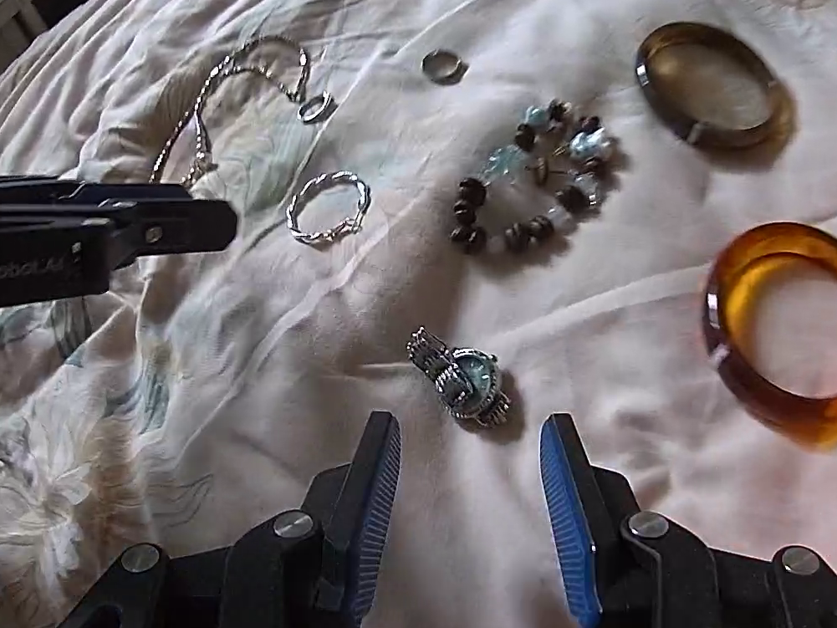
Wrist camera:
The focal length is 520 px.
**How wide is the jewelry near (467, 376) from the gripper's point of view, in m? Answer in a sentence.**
My estimate is 0.022 m.

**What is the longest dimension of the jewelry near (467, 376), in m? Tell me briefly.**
Maybe 0.037 m.

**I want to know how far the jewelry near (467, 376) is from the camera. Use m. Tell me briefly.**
Around 0.172 m.

